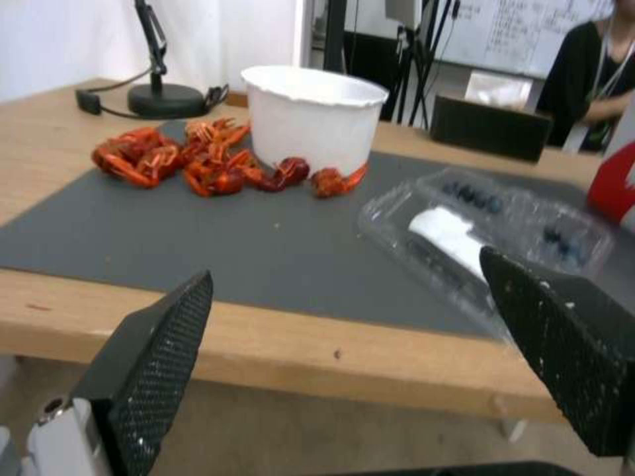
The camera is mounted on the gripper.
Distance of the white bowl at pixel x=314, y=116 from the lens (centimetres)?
40.7 centimetres.

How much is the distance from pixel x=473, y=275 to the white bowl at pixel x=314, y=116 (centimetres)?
23.3 centimetres.

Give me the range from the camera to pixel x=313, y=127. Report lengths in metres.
0.414 metres.

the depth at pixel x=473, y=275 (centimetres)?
29.5 centimetres.

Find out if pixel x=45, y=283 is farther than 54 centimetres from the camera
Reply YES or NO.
NO.

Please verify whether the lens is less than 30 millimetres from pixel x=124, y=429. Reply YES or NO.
NO.

